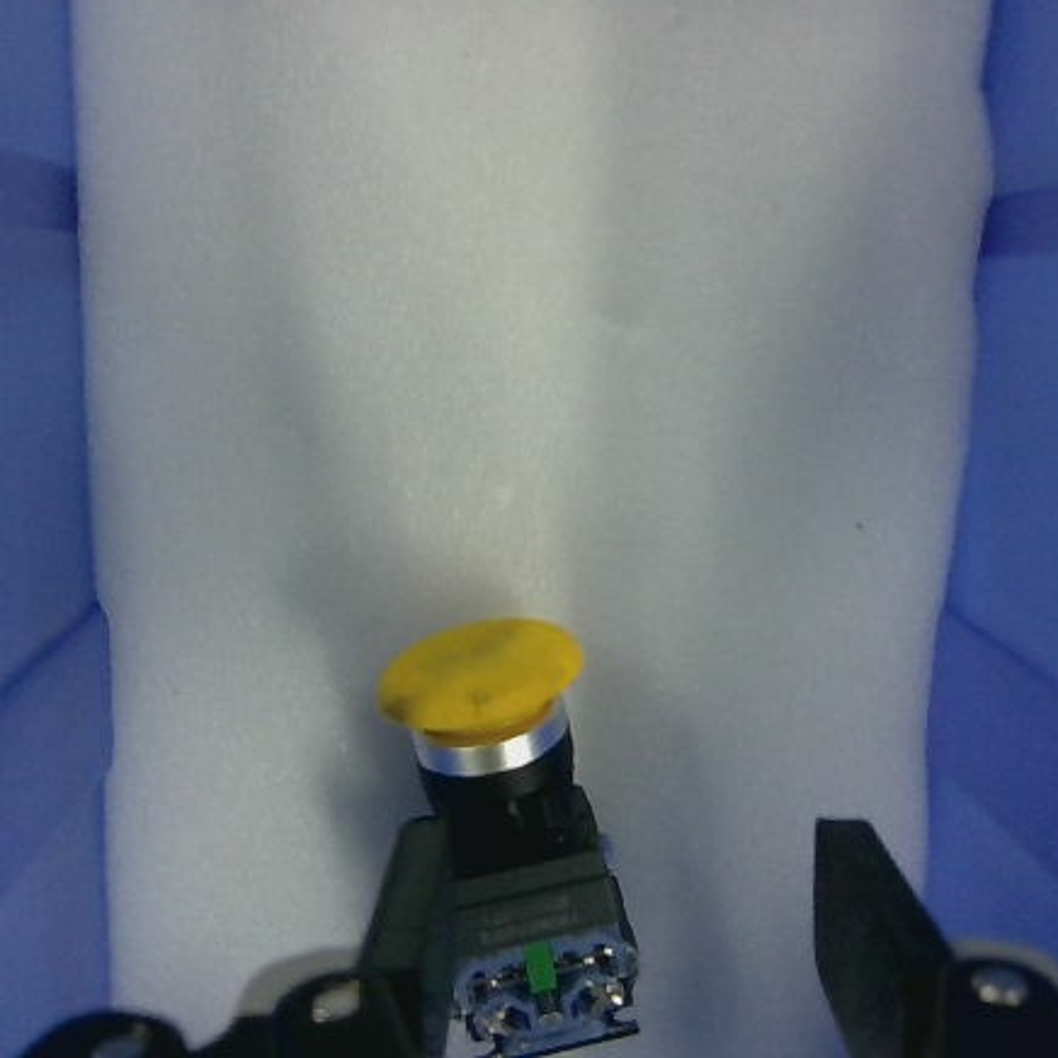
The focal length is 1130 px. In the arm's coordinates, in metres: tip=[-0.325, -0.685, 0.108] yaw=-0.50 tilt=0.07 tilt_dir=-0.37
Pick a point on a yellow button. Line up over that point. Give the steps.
Yellow button: pixel (476, 683)
Going straight down, the gripper lands at: (579, 713)
Offset right in the image ≈ -0.022 m
Offset up in the image ≈ 0.017 m
Image right, in the arm's axes = (cos(yaw), sin(yaw)) = (cos(-0.50), sin(-0.50)) = (0.878, -0.479)
Image up, in the arm's axes = (-sin(yaw), cos(yaw)) = (0.479, 0.878)
Move = offset right × image right + offset up × image up = -0.022 × (0.878, -0.479) + 0.017 × (0.479, 0.878) = (-0.011, 0.025) m
New position = tip + move = (-0.325, -0.685) + (-0.011, 0.025) = (-0.336, -0.660) m
Length of the move = √((-0.011)² + 0.025²) = 0.027 m
Lined up before the move (within 0.02 m)? 0.027 ≥ 0.02, so no
